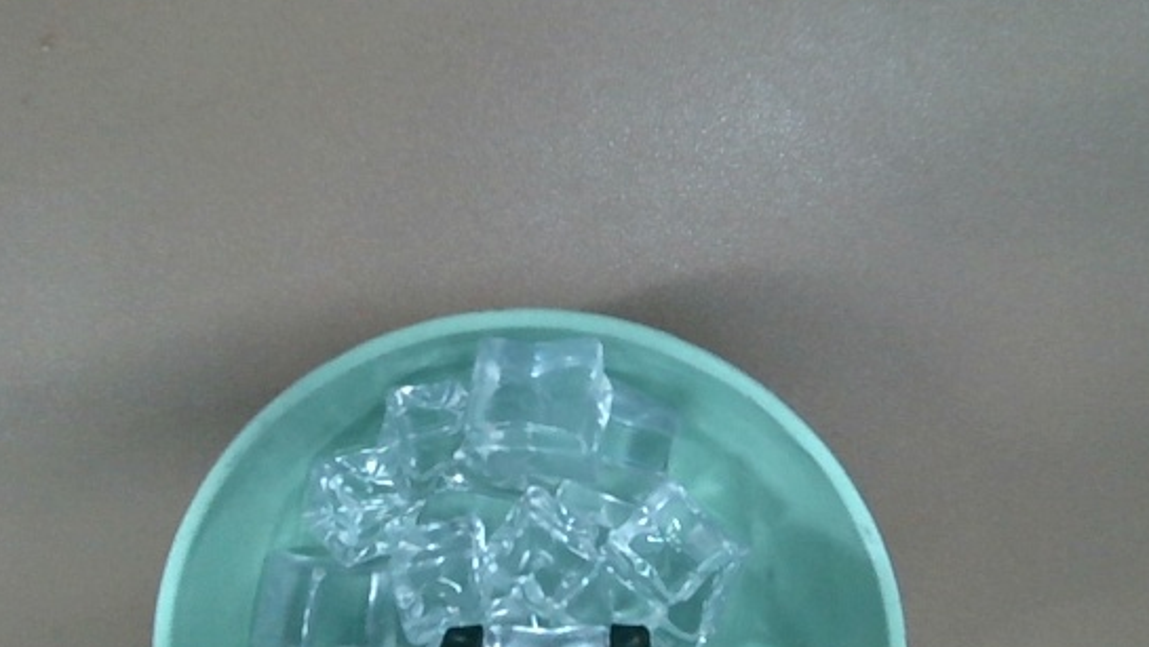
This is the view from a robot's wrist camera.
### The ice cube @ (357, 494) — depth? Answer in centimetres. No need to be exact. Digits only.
17

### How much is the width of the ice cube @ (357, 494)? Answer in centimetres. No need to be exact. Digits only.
2

